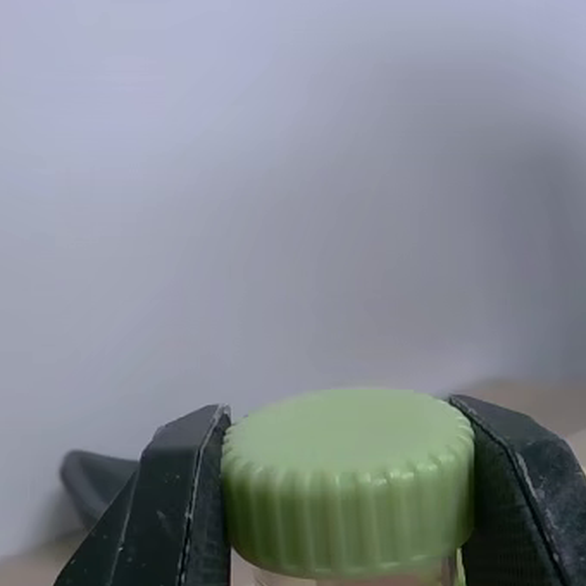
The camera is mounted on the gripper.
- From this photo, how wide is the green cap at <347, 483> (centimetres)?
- about 2.8 cm
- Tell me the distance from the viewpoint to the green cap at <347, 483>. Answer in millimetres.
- about 73 mm
